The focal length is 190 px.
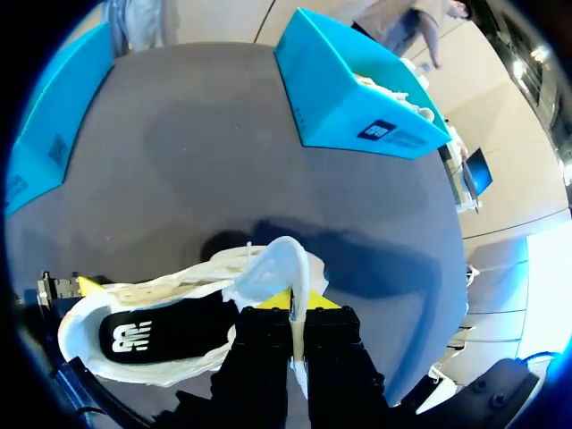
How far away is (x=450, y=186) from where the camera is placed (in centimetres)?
56.7

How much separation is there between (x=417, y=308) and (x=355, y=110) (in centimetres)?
41.4

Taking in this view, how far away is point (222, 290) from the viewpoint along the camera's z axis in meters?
0.161

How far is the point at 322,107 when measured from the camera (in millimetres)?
220

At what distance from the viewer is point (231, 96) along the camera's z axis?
24.5 cm

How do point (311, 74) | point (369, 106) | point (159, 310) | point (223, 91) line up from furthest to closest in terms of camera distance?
point (223, 91) > point (311, 74) > point (369, 106) > point (159, 310)

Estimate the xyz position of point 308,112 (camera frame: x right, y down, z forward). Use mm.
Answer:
(15, -160, 248)

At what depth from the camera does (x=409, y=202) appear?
380mm

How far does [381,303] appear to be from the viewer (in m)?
0.284

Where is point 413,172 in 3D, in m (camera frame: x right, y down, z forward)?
(0.304, -0.124, 0.422)

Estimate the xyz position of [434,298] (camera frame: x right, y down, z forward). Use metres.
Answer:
(0.361, 0.208, 0.370)

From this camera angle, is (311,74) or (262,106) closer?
(311,74)

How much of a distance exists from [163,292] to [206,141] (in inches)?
7.62

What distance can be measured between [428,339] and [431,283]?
0.533 feet

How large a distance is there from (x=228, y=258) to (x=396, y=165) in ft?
1.316

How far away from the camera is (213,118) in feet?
0.741

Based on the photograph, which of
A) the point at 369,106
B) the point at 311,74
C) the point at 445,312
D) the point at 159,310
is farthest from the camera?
the point at 445,312

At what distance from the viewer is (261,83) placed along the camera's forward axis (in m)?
0.276

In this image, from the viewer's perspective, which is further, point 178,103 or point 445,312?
point 445,312

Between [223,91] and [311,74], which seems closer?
[311,74]

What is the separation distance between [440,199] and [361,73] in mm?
468

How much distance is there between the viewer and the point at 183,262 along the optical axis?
0.179 metres

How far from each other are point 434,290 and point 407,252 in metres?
0.178
